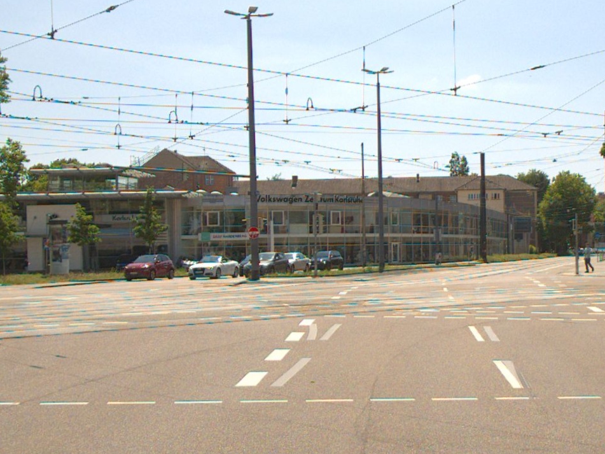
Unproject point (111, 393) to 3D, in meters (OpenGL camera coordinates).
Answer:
(-2.19, -1.82, -11.95)

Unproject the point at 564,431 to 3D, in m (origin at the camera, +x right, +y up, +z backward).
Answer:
(2.34, -1.74, -9.00)

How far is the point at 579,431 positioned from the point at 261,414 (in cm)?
311

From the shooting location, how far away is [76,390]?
39.3 feet

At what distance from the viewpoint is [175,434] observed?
8987mm

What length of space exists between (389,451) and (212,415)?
2544mm

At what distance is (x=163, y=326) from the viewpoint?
2101 centimetres

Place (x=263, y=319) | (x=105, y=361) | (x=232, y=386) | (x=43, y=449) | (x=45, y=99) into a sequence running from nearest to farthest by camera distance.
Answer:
(x=43, y=449) < (x=232, y=386) < (x=105, y=361) < (x=263, y=319) < (x=45, y=99)

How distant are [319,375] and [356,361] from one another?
1734 millimetres

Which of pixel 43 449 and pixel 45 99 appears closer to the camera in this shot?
pixel 43 449

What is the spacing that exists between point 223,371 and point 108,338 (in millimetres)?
5493

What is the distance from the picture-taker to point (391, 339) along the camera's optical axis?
18.2 meters

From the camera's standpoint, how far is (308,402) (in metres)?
11.0

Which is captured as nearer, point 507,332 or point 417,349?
point 417,349

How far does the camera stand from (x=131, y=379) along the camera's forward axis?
1314 cm

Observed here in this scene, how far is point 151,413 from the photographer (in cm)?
1034

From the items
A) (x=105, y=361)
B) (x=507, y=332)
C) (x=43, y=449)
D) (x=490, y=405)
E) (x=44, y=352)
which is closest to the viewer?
(x=43, y=449)

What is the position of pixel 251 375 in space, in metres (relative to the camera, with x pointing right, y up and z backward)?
(-0.66, -1.84, -13.35)

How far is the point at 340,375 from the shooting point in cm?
1334

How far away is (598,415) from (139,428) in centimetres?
438

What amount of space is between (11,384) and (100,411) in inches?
105

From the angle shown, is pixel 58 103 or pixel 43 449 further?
pixel 58 103

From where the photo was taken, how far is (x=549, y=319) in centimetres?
2221
